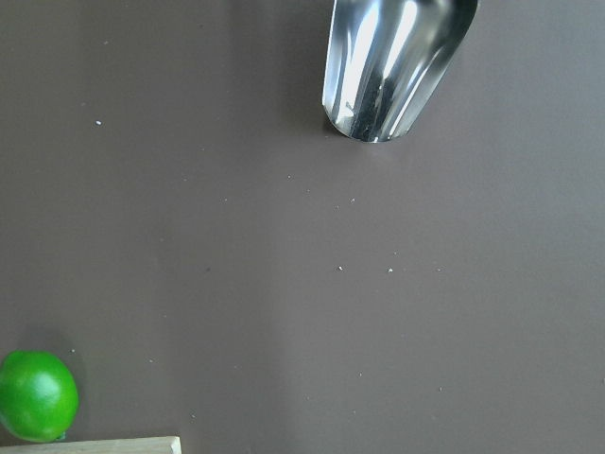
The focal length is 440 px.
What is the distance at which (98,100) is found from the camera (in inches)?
13.85

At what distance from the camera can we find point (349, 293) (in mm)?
352

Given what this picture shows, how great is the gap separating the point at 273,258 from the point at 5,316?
0.228 metres

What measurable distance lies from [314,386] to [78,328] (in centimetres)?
19.9

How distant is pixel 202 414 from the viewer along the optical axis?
360 millimetres

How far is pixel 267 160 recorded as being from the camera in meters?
0.350

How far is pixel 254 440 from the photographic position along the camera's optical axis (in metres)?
0.359

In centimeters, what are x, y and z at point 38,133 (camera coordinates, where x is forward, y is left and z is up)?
(35.4, 21.5, 7.4)

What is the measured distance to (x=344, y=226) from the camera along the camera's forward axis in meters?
0.350

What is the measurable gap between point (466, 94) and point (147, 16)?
260 mm

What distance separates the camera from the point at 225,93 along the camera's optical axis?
34.9 centimetres

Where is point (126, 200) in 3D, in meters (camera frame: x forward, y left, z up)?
(0.354, 0.144, 0.021)

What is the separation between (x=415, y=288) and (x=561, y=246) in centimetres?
11.9

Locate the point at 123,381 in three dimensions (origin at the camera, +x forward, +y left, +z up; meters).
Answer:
(0.360, 0.149, -0.129)

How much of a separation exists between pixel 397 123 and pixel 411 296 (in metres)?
0.136

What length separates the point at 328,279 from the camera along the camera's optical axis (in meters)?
0.352

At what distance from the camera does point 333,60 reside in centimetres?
32.2

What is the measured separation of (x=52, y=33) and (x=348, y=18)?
0.778ft
